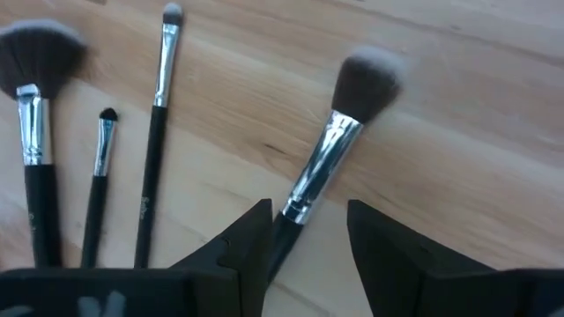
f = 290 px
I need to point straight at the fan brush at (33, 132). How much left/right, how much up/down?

15.1 cm to the left; 1.4 cm up

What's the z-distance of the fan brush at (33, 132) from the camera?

16.0 cm

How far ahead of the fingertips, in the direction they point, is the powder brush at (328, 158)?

1.1 cm

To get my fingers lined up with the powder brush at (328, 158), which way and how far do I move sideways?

0.8 cm to the right

